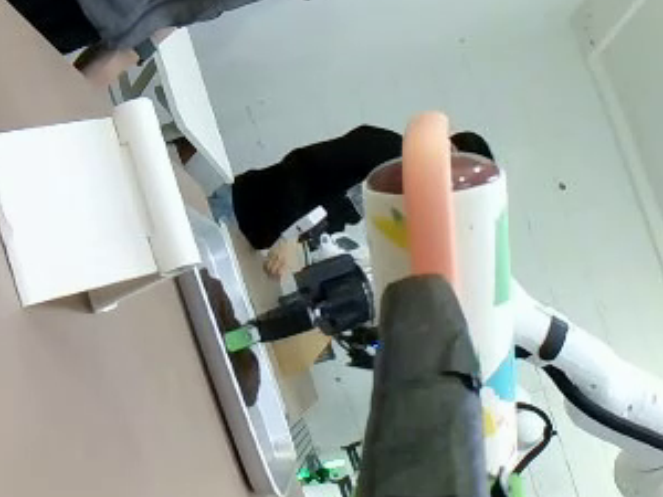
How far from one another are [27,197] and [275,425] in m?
0.74

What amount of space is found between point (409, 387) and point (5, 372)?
0.992 ft

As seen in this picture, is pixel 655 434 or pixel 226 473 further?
pixel 655 434

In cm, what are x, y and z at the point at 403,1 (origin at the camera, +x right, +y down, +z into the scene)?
(33.7, -121.1, 375.9)

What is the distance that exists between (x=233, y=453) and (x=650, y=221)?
3790 millimetres

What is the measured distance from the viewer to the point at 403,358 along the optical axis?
13.3 cm

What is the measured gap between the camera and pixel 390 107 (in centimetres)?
441.3

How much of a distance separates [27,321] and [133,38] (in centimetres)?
49.2

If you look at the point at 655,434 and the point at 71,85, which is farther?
the point at 655,434

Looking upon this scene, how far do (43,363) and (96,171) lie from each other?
0.12 m

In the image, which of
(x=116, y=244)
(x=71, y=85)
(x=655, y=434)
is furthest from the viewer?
(x=655, y=434)

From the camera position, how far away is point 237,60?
13.293ft

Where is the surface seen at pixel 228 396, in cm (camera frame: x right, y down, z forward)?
(-11.4, 16.1, 85.8)

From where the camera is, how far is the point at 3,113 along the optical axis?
1.589 ft

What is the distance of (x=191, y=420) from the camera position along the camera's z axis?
0.71 m

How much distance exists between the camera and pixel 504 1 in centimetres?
390.7

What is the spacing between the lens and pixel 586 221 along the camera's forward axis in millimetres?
4210

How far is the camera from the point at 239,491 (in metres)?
0.79

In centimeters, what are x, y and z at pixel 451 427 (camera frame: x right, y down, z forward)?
(1.8, 2.7, 11.7)

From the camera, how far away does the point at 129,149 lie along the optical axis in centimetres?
47.3

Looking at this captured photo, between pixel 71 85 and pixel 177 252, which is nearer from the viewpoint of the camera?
pixel 177 252

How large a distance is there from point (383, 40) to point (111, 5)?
3.50 m

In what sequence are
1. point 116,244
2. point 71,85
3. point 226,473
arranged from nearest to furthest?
point 116,244 → point 71,85 → point 226,473
